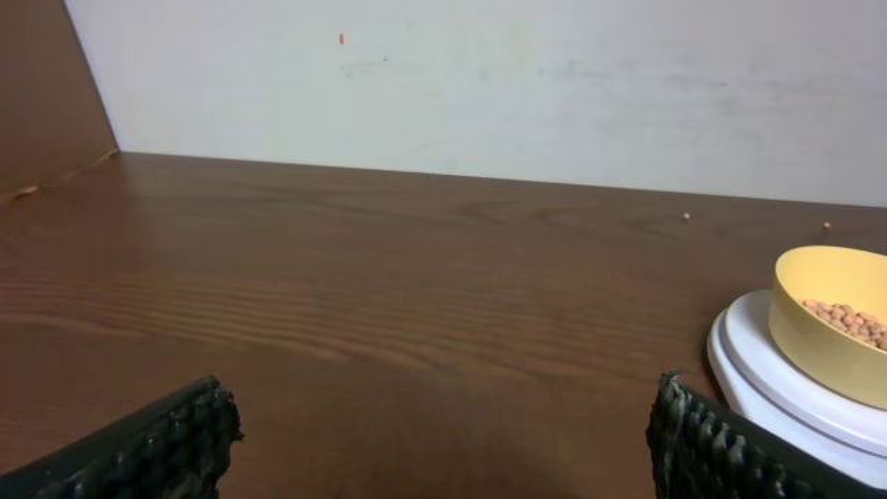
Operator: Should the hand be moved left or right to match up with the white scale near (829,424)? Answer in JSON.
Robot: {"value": "right"}
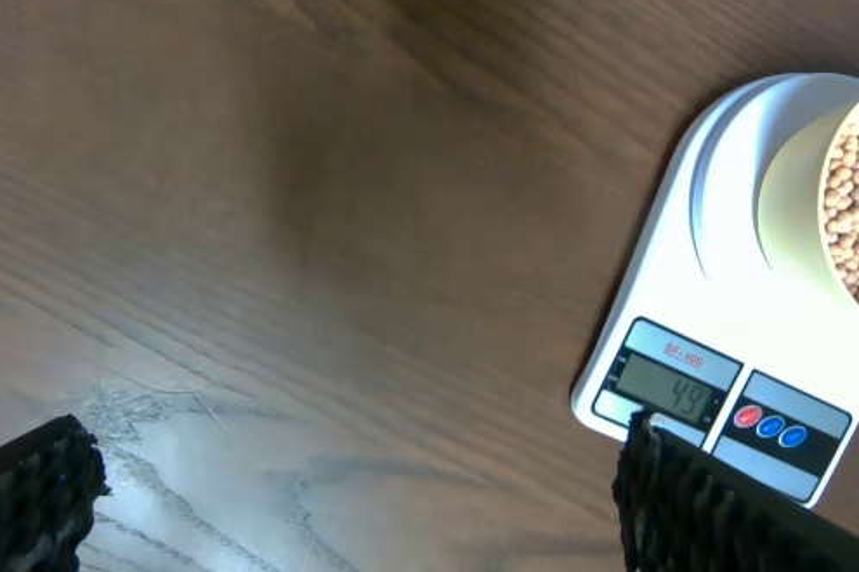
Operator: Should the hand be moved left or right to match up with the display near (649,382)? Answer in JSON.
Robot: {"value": "right"}
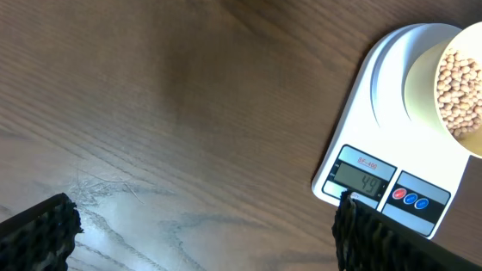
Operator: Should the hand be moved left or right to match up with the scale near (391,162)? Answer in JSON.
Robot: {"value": "right"}
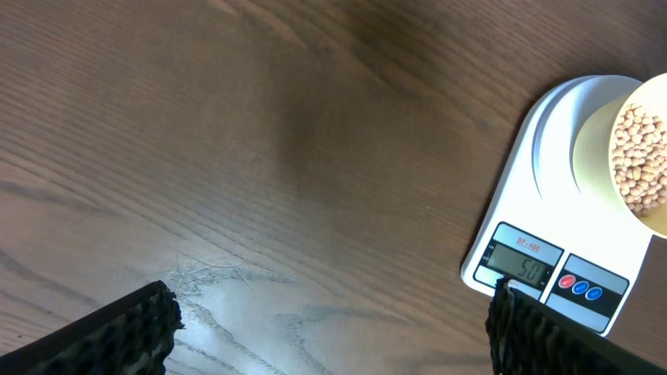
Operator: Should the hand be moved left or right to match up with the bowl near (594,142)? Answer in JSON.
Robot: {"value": "right"}
